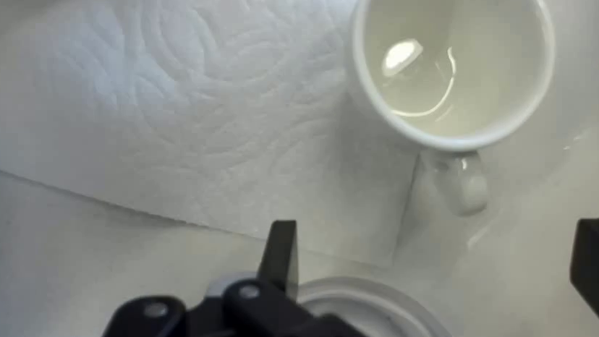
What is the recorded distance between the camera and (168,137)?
0.600 ft

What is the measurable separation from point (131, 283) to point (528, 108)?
137mm

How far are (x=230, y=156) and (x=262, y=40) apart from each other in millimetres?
42

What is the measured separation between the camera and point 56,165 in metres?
0.179

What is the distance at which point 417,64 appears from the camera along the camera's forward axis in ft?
0.633

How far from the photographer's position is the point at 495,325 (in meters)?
0.195

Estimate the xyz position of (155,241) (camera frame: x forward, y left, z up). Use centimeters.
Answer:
(18.2, 4.8, -2.5)

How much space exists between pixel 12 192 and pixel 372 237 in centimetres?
12.0

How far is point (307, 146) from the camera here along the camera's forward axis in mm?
188

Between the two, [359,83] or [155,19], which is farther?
[155,19]

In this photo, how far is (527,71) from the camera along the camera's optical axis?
0.156 metres

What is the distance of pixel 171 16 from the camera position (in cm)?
18.5

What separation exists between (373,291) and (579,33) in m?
0.130

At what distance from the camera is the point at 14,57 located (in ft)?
0.586

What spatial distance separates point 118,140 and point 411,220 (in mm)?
105

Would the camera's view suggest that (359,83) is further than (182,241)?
No

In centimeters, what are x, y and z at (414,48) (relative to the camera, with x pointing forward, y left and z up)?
(19.3, -4.3, 4.4)

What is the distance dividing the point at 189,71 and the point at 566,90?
0.470 ft

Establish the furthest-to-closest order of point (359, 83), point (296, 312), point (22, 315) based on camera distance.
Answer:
point (22, 315) > point (359, 83) > point (296, 312)

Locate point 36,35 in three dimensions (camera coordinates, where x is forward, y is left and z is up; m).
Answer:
(0.180, 0.085, 0.043)

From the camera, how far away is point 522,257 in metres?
0.197

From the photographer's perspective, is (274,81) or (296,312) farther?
(274,81)

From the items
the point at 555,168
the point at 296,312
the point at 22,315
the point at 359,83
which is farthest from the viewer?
the point at 555,168
